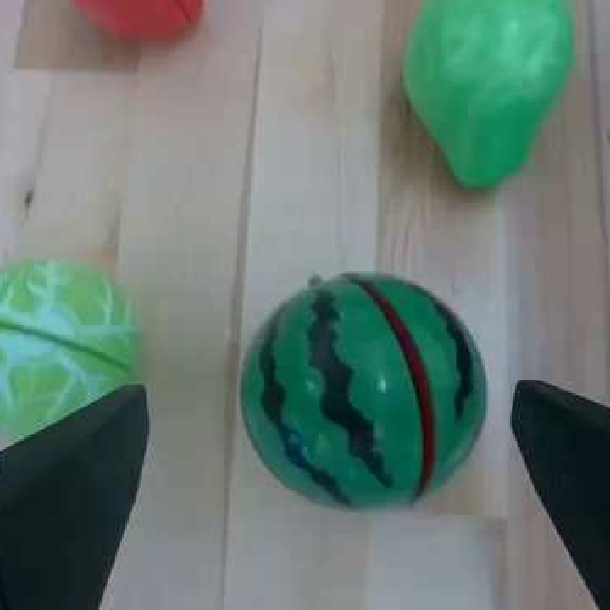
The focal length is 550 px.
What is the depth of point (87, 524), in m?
0.080
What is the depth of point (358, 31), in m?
0.197
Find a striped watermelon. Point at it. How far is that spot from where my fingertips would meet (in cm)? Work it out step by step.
Where the fingertips would meet: at (333, 402), depth: about 10.9 cm
Striped watermelon: at (363, 378), depth: about 11.8 cm
Ahead = object depth - fingertip depth = 11.8 - 10.9 = 0.9 cm
Right of the fingertips: about 0.7 cm
Down from the fingertips: about -0.3 cm
Distance = sqrt(ahead^2 + right^2 + down^2) = sqrt(0.9^2 + 0.7^2 + (-0.3)^2) = 1.2 cm
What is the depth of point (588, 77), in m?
0.192
